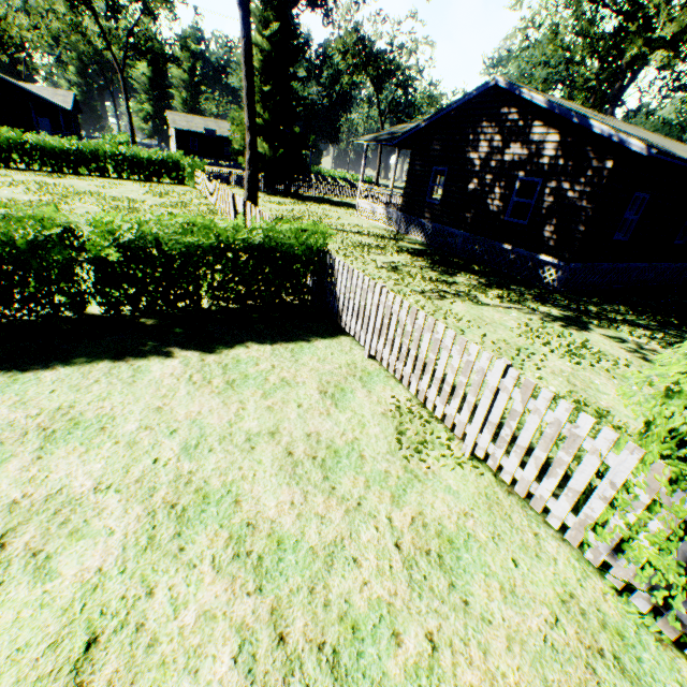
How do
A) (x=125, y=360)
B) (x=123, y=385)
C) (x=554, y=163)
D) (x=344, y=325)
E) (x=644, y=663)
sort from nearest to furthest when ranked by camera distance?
(x=644, y=663) < (x=123, y=385) < (x=125, y=360) < (x=344, y=325) < (x=554, y=163)

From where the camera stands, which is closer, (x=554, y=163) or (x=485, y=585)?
(x=485, y=585)

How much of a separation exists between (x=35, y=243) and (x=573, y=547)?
307 inches

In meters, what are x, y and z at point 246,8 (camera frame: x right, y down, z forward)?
(-4.14, -14.29, 14.63)

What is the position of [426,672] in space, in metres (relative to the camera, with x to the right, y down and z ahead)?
(0.59, 2.32, 2.42)

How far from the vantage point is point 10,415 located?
13.0ft

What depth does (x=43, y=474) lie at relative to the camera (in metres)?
3.37

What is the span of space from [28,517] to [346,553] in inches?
110

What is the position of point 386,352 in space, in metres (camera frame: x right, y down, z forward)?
(0.72, 0.15, 5.67)

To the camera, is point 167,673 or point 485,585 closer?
point 167,673

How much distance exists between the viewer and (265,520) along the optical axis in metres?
3.26

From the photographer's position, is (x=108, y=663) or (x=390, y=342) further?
(x=390, y=342)

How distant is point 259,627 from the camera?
2518mm

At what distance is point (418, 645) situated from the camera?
255 cm

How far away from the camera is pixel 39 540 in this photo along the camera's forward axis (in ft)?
9.32

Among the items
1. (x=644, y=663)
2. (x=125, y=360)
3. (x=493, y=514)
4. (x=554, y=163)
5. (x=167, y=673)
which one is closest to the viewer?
(x=167, y=673)

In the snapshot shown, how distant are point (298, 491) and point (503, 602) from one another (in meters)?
2.05

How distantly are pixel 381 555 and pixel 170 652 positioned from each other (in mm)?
1717

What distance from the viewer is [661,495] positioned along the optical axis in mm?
2646

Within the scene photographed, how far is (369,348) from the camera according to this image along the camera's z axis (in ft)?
20.2

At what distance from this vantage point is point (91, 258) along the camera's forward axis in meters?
5.38

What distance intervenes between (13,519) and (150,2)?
173 ft

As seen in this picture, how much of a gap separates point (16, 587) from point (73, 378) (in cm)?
285
